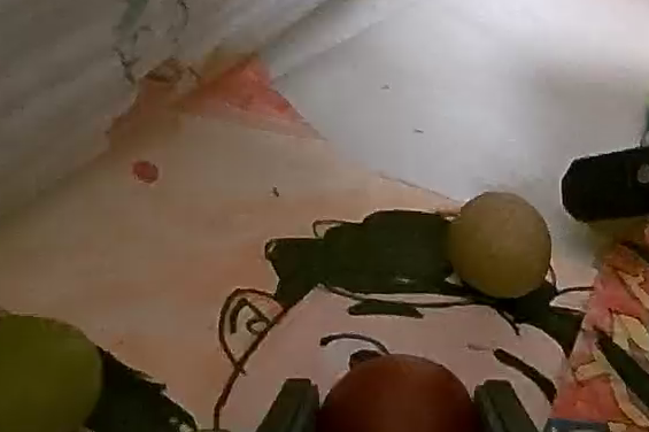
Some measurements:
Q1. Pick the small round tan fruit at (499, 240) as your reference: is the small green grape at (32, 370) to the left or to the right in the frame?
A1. left

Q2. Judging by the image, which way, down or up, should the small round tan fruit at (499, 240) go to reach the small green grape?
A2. down

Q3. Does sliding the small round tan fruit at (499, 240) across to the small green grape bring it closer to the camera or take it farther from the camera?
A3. closer

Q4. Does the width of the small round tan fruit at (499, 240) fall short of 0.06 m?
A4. Yes.

